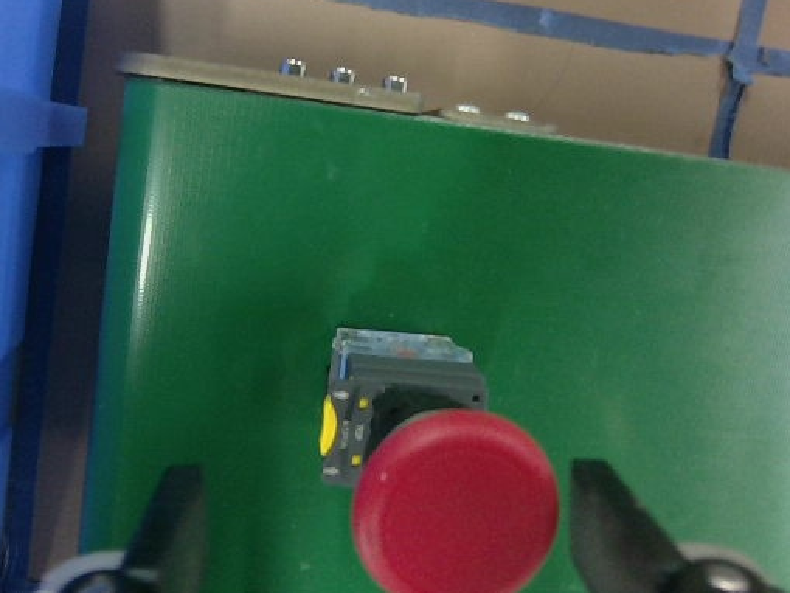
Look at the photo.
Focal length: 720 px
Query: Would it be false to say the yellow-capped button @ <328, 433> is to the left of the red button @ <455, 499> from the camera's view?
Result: no
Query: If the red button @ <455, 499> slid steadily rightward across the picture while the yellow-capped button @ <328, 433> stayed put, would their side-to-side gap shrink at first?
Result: no
